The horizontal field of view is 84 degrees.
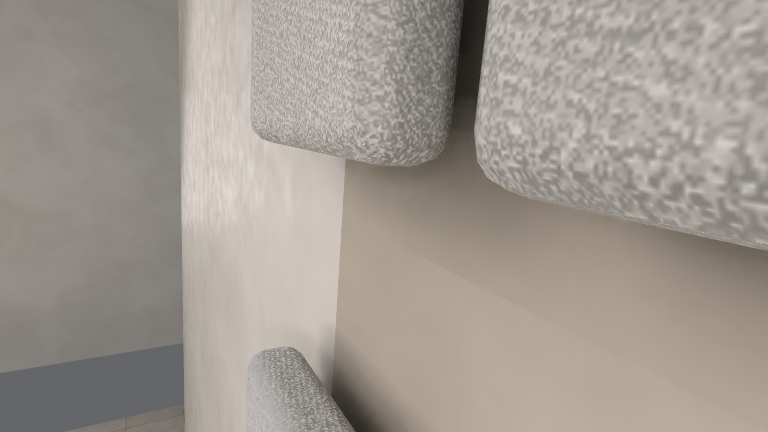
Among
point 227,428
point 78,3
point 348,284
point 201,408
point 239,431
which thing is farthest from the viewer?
point 78,3

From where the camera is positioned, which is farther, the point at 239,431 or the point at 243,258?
the point at 239,431

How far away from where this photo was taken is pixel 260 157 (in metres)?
0.704

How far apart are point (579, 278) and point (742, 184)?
5.29 inches

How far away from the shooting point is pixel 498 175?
5.00 inches

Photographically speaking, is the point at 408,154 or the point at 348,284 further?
the point at 348,284

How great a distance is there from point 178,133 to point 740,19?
3.363 metres

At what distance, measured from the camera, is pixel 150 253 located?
3.089 metres

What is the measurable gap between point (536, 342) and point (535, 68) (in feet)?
0.525

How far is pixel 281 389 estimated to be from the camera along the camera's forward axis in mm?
373

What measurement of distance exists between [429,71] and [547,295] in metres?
0.126

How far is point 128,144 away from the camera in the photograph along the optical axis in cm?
288.2

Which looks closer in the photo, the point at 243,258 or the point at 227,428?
the point at 243,258

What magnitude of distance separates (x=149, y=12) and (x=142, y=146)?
2.881 ft

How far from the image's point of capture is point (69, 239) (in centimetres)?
282.8

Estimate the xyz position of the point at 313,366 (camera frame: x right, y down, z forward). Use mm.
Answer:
(-86, 183, 515)

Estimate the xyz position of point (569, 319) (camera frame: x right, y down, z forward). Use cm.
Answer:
(8.9, 5.0, 20.4)

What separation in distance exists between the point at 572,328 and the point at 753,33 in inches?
6.32

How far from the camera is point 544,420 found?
21.9 cm

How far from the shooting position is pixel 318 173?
481 mm

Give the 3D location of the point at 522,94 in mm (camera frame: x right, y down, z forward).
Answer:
(36, -32, 111)

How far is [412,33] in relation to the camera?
19.2 centimetres

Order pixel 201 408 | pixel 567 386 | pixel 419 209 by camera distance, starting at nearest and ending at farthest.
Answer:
pixel 567 386, pixel 419 209, pixel 201 408
